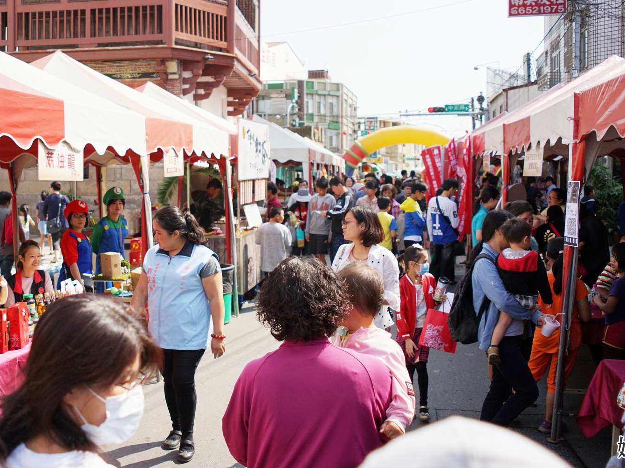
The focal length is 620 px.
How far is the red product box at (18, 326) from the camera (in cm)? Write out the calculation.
Edge pixels: (17, 302), (18, 349)
Physical size ≈ 35.2 cm
Size in pixels = √((18 - 17)² + (349 - 302)²) = 47 px
Depth = focal length · physical size / size in pixels = 620 · 35.2 / 47 = 464.3 cm
